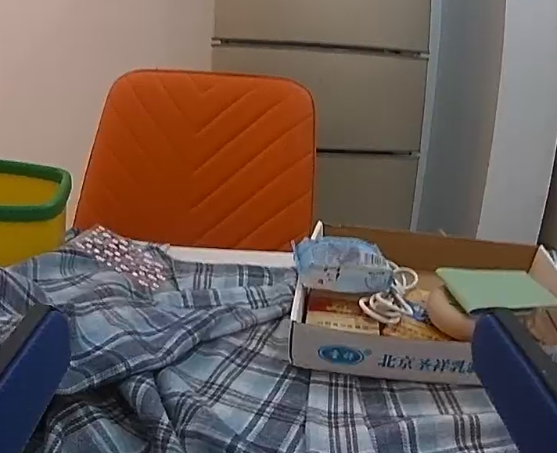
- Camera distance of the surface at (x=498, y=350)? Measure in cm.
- 10 centimetres
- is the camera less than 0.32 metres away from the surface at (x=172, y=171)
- no
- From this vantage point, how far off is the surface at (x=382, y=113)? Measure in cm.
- 110 centimetres
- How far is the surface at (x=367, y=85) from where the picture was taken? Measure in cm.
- 107 centimetres
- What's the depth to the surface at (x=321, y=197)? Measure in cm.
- 116 centimetres
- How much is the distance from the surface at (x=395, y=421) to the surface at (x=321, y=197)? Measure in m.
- 0.90 metres
